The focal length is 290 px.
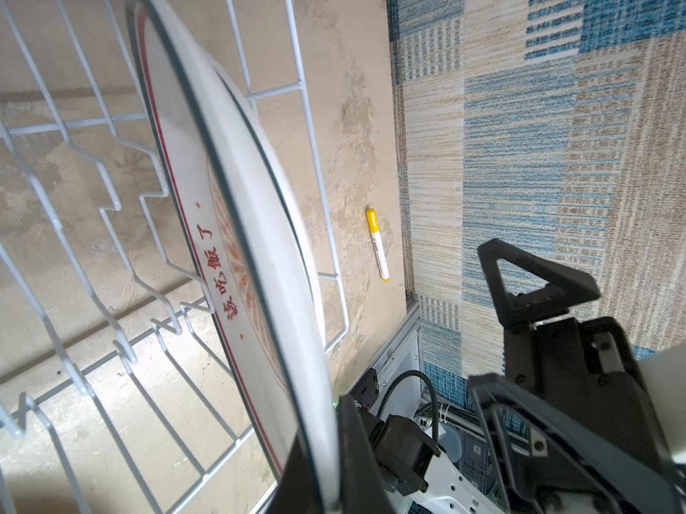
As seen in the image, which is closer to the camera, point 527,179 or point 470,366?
point 527,179

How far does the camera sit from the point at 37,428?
19.7 cm

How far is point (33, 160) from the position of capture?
0.572 ft

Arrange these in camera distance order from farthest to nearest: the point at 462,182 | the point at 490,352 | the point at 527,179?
the point at 490,352 > the point at 462,182 > the point at 527,179

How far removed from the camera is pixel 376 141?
1.548 feet

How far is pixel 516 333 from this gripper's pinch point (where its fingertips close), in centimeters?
19.4

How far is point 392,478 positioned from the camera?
1.310ft

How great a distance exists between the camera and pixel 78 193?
0.194 m

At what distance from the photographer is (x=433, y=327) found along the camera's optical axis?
716mm

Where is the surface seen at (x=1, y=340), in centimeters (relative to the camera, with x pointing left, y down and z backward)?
(22.0, 5.0, -17.7)

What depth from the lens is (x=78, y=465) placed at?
0.721 feet

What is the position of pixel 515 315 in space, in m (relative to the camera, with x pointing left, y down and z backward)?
(-0.133, 0.042, -0.230)

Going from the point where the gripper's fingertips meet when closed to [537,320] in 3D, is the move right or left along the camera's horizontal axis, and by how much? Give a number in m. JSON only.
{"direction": "right", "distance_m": 0.152}

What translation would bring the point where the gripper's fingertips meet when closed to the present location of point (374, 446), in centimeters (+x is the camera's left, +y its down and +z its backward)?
(-4.7, 20.3, -32.1)

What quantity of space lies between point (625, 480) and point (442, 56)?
0.535 meters

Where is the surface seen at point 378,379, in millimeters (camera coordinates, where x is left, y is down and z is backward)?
(-70, 231, -593)

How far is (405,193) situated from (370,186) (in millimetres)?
164

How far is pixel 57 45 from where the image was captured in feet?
0.569

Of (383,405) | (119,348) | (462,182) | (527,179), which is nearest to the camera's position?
(119,348)

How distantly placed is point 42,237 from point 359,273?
38.5 centimetres

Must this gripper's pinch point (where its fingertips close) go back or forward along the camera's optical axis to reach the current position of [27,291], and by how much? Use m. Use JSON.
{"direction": "forward", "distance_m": 0.075}

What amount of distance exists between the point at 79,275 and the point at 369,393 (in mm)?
489

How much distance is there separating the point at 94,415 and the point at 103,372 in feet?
0.105

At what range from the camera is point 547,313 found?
0.220 metres

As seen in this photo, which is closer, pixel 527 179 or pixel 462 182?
pixel 527 179

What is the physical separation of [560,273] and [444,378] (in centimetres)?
63.9

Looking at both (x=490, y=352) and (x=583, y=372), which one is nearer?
(x=583, y=372)
